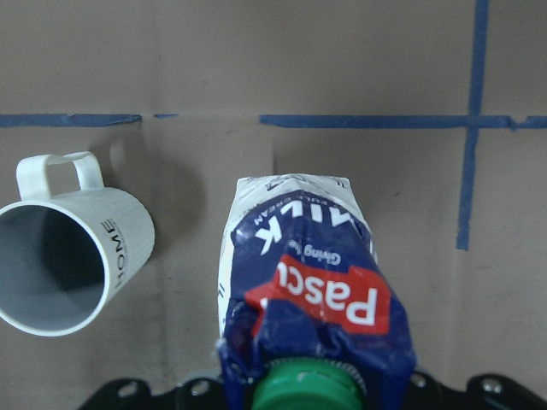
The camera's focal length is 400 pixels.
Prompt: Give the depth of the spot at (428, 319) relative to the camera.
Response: 34.0 cm

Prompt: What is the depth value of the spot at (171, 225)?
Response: 32.6 cm

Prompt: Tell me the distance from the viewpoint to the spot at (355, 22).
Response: 29.9 cm

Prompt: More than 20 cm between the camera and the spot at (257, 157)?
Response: Yes

